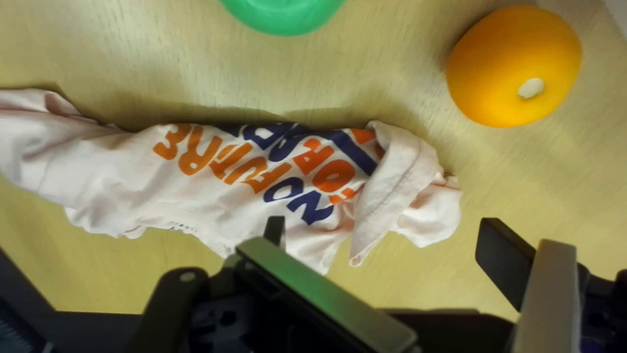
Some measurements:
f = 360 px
> What's the depth of pixel (332, 243) in this frame, in millimeters? Reply in plain English.
That's 307 mm.
> What's the depth of pixel (315, 151) in this frame, in millimeters? Reply in plain English.
That's 283 mm.
> What's the depth of pixel (599, 161) in this frame, in millimeters? Reply in plain English.
That's 326 mm.
> What's the depth of pixel (54, 271) in this frame, in millimeters? Reply in plain English.
That's 453 mm.
> What's the depth of pixel (38, 313) in this frame, in millimeters? Reply in plain English.
That's 2705 mm.
> What's the depth of pixel (195, 188) in this frame, in millimeters? Reply in plain English.
That's 306 mm.
> How far into the scene is pixel (446, 24), counting from the camera, in millimeters? Reply in plain English.
Roughly 234 mm.
